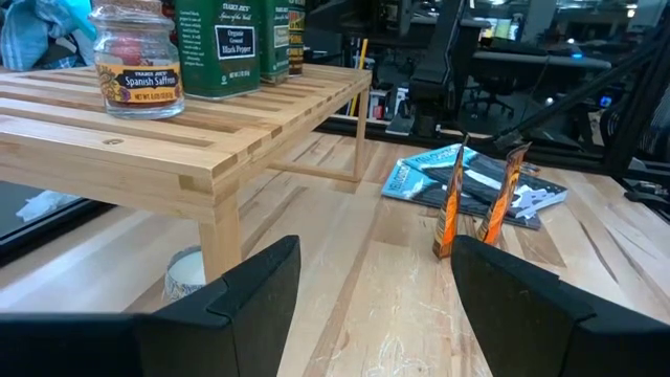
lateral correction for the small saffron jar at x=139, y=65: left
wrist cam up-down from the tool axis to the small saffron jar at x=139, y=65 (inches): 2.3 up
